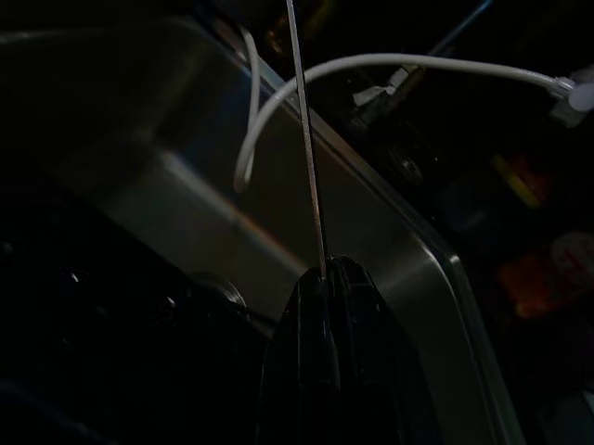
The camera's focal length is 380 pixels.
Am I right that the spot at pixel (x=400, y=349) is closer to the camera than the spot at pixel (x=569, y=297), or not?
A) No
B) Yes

B)

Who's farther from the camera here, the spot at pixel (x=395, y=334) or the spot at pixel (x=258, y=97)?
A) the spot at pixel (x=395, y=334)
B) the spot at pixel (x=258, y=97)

B)

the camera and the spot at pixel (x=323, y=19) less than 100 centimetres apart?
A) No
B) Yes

B)

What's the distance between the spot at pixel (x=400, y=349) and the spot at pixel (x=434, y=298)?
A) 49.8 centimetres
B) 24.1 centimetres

A)

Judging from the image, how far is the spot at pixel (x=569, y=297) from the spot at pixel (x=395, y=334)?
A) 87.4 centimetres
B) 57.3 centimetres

B)

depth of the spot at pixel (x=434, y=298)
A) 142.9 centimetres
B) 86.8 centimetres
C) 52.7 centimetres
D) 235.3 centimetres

C)

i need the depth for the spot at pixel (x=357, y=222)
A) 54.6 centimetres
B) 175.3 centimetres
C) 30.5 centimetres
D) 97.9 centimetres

A)

